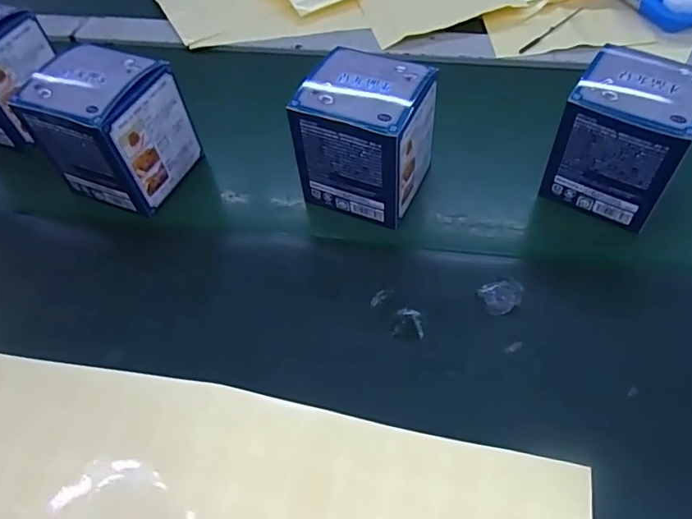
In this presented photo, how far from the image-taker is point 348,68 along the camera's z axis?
0.362 m

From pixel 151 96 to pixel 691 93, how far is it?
373mm

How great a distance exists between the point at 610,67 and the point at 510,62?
0.618 feet

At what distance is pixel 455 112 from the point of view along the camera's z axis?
0.559 meters

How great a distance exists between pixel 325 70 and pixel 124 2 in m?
0.891

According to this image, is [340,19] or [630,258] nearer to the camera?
[630,258]

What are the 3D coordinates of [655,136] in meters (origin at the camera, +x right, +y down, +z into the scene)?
(0.198, -0.079, 0.316)

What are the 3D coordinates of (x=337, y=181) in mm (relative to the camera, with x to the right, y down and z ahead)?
(-6, -58, 379)

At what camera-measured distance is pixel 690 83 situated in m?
0.327

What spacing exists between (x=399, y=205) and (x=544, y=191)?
0.120m

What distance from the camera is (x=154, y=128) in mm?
395

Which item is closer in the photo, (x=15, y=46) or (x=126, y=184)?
(x=126, y=184)

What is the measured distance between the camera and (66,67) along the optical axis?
0.391 m

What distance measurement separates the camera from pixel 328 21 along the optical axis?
1.875ft

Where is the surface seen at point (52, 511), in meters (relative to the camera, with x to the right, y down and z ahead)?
(-0.179, 0.154, 0.324)

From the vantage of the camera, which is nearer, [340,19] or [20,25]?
[20,25]

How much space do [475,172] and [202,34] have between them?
0.343m

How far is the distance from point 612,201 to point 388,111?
18.2cm

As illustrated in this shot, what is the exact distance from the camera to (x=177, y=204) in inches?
17.12

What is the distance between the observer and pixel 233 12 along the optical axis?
1.934 feet

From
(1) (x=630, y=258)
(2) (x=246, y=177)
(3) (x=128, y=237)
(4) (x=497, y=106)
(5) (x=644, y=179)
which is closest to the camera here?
(5) (x=644, y=179)

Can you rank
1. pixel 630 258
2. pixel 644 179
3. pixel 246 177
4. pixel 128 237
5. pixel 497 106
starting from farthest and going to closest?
pixel 246 177 → pixel 497 106 → pixel 128 237 → pixel 630 258 → pixel 644 179

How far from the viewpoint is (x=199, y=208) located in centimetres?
43.7
